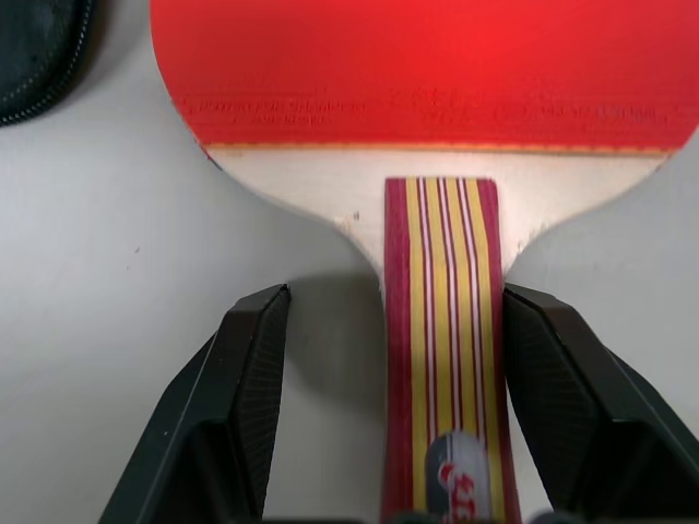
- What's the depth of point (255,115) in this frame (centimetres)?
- 9.9 centimetres
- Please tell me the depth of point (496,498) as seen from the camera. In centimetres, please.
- 7.5 centimetres
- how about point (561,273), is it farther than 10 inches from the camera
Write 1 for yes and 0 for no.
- 0
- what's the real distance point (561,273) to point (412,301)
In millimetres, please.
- 51 millimetres
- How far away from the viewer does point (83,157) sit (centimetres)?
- 11.6 centimetres
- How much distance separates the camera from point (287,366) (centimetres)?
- 10.4 centimetres
